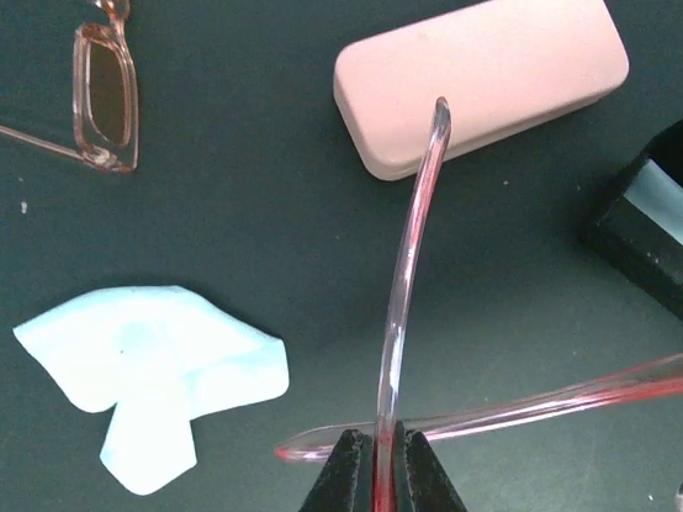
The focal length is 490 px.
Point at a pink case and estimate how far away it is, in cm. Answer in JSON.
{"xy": [528, 56], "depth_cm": 25.9}
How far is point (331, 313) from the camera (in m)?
0.261
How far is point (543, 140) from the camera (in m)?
0.292
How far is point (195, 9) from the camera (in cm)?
26.5
